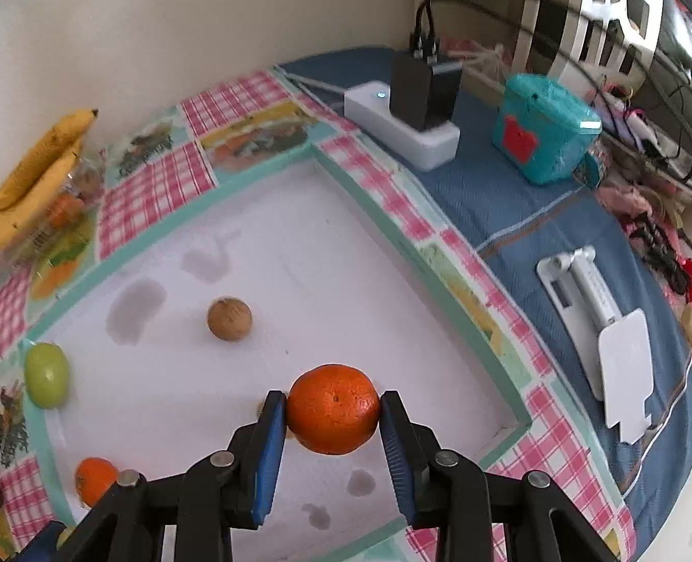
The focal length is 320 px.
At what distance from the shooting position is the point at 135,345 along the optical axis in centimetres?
17.9

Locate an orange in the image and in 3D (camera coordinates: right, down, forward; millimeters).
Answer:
(334, 409), at (-4, 44, 101)

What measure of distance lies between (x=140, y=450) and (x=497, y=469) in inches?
8.60

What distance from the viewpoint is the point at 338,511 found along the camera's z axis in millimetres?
134

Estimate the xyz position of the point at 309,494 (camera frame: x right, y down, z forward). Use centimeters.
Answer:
(-1.8, 11.2, 13.8)

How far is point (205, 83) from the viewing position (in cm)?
34.8

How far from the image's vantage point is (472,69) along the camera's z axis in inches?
13.97

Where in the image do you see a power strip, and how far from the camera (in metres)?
(401, 125), 0.242 metres

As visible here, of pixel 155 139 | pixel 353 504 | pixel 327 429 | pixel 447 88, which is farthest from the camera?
pixel 155 139

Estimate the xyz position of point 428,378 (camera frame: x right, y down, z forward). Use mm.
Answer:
(47, 53, 167)

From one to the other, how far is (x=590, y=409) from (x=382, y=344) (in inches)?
5.98

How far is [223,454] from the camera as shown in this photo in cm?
7.2

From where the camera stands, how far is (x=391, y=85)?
0.22m

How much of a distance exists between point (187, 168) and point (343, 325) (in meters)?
0.22

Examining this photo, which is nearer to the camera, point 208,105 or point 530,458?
point 530,458

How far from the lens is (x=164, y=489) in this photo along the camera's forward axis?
0.06 metres

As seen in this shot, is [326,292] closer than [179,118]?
Yes

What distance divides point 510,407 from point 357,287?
11.4 cm

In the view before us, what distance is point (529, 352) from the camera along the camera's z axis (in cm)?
17.4
